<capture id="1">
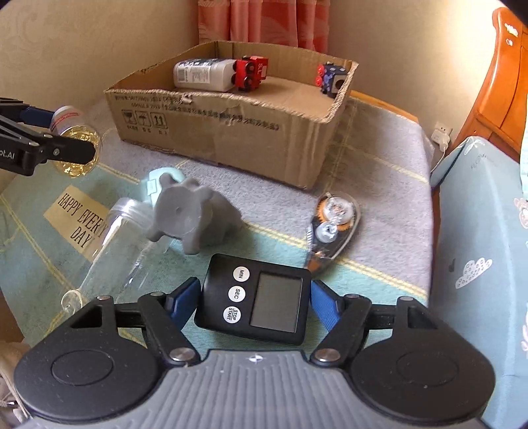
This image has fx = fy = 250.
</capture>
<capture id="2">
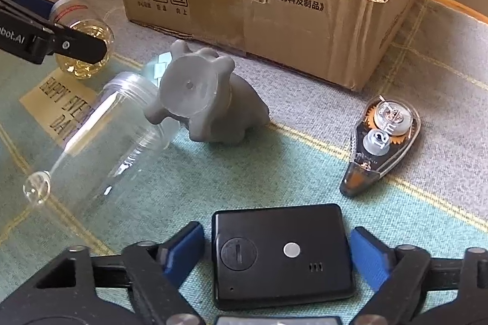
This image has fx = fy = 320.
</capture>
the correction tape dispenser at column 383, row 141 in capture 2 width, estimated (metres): 0.03
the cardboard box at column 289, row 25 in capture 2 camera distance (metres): 0.20
